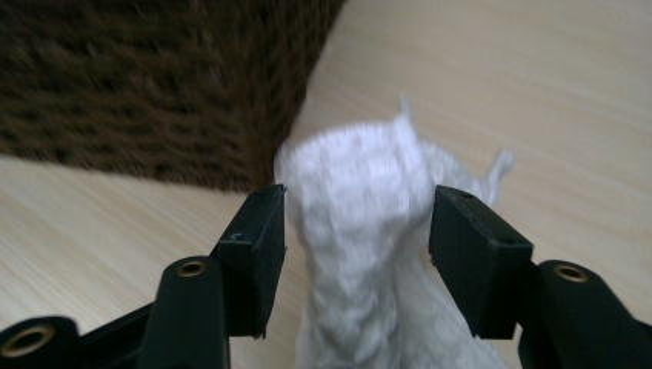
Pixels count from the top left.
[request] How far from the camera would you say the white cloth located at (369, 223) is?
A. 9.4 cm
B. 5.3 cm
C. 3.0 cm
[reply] A. 9.4 cm
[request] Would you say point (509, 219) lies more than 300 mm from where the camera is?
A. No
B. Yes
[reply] A. No
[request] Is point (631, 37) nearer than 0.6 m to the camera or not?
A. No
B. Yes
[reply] B. Yes
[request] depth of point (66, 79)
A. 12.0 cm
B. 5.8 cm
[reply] A. 12.0 cm
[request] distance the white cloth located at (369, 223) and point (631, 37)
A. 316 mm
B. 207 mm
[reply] A. 316 mm
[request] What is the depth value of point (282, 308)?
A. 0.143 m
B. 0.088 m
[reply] A. 0.143 m
